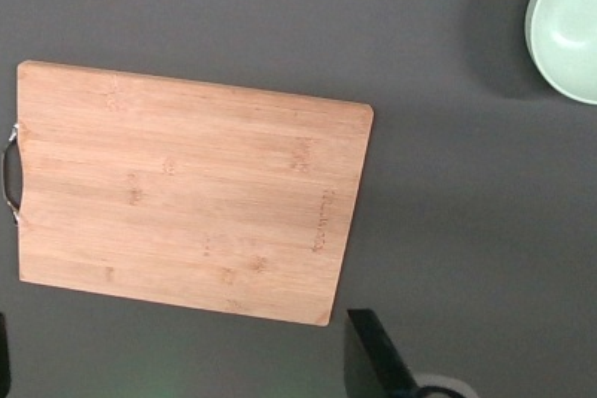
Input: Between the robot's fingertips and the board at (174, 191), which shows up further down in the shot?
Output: the robot's fingertips
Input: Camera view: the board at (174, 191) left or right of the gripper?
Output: left
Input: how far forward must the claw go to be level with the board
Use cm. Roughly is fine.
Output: 40
